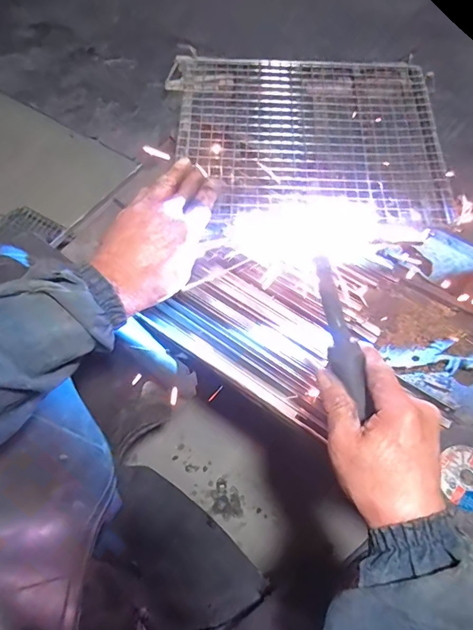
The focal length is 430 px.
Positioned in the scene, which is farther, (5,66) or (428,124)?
(5,66)

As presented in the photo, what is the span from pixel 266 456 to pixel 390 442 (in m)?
0.554

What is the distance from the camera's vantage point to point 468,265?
560mm

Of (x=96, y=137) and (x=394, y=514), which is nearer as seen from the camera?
(x=394, y=514)

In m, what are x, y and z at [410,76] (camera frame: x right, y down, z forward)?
(0.216, -0.296, 0.528)

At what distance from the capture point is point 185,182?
426 mm

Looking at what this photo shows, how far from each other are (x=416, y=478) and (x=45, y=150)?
4.225 feet

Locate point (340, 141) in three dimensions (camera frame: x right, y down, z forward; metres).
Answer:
(0.117, -0.195, 0.478)

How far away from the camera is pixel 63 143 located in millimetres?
1229

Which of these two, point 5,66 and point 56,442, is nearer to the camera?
point 56,442

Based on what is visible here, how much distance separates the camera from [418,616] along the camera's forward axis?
25.7 cm

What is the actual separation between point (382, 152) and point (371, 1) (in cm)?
176.7

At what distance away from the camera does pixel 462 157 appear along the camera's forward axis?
1.137m

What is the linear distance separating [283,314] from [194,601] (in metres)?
0.335

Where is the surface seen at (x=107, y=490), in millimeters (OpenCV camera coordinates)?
(-146, 199, 482)

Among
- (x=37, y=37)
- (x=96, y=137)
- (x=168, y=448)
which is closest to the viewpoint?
(x=168, y=448)

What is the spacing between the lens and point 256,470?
812 mm

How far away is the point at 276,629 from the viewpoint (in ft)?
1.354

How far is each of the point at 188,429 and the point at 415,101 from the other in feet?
2.145

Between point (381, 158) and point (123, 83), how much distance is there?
1.151 m

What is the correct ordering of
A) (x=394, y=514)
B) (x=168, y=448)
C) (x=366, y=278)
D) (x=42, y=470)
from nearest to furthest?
1. (x=394, y=514)
2. (x=42, y=470)
3. (x=366, y=278)
4. (x=168, y=448)

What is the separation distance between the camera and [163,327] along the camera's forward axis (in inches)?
19.62

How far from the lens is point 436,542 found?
0.277 metres
